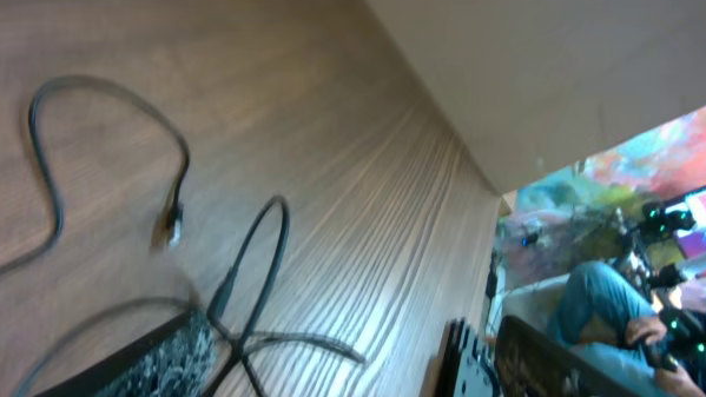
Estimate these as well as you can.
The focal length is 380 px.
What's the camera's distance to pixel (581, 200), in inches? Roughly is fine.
about 87 in

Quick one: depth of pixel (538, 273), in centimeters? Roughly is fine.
about 236 cm

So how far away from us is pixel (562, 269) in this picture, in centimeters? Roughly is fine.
about 227 cm

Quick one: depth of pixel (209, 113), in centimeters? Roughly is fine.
about 35 cm

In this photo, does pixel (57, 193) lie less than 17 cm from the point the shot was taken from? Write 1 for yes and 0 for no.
0

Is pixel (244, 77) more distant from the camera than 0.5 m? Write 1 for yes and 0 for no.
0

